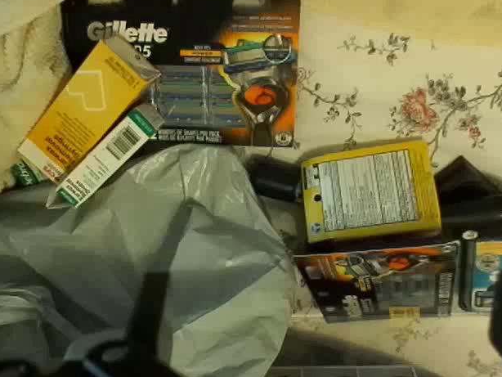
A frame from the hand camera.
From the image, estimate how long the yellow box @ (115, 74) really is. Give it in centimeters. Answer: It comes to about 13.4 centimeters.
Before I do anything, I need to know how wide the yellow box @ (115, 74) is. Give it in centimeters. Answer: About 4.9 centimeters, judging by the image.
